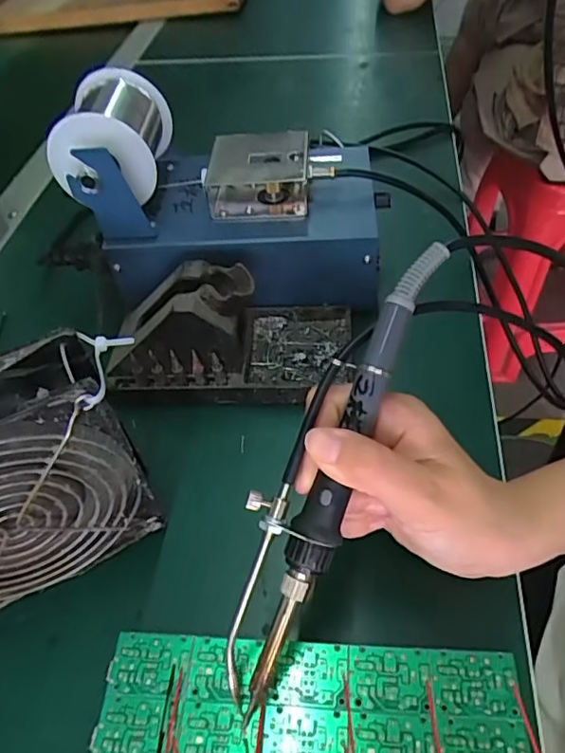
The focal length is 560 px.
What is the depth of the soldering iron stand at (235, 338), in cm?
35.5
